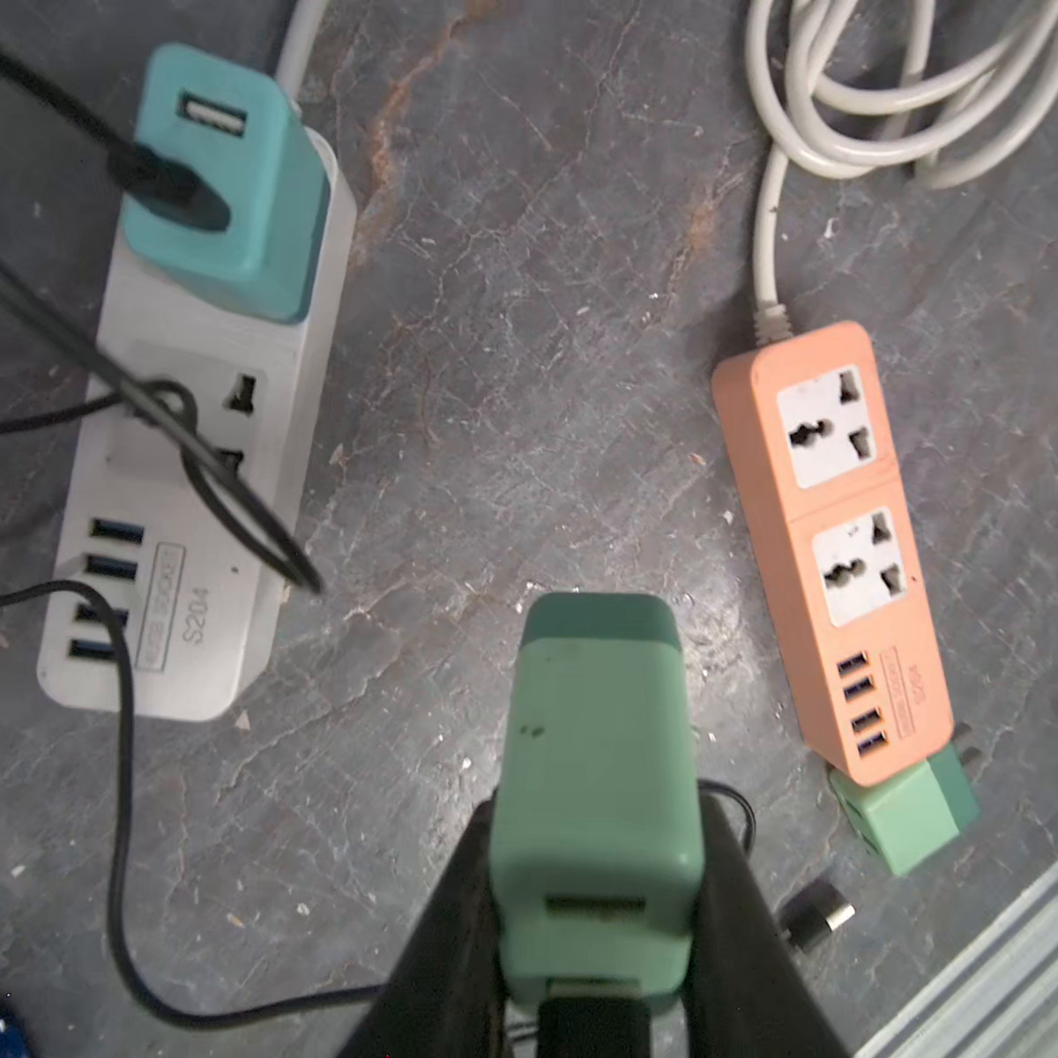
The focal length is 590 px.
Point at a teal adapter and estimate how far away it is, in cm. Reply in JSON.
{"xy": [219, 122], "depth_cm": 11.8}
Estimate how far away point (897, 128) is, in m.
0.221
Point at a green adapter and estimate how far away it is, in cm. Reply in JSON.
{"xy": [596, 846], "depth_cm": 7.8}
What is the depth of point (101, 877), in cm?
19.0
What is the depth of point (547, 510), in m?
0.215
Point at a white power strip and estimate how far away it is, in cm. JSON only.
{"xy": [143, 541], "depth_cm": 15.8}
